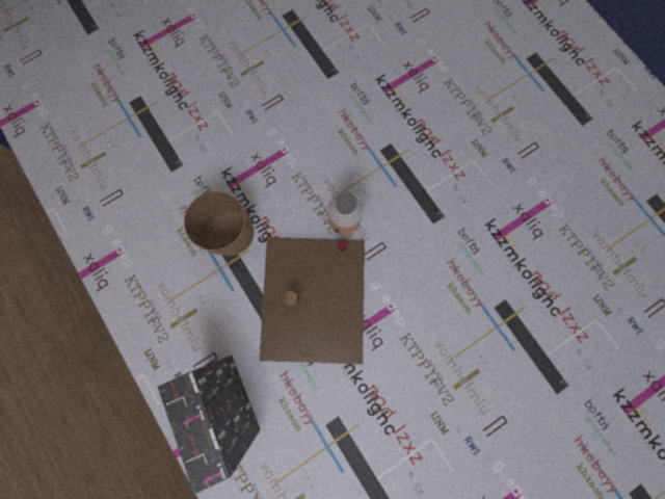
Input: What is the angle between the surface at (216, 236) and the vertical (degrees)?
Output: 90
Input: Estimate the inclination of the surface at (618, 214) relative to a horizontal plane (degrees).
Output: 0
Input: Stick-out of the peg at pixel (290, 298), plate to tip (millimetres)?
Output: 40
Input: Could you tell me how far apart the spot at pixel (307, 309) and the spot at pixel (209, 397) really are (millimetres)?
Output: 201
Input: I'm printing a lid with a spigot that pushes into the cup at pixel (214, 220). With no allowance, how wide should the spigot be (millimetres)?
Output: 87
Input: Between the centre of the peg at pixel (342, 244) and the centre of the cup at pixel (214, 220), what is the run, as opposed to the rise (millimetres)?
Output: 190
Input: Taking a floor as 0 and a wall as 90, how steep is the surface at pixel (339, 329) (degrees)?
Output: 0
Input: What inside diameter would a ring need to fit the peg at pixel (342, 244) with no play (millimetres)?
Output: 15
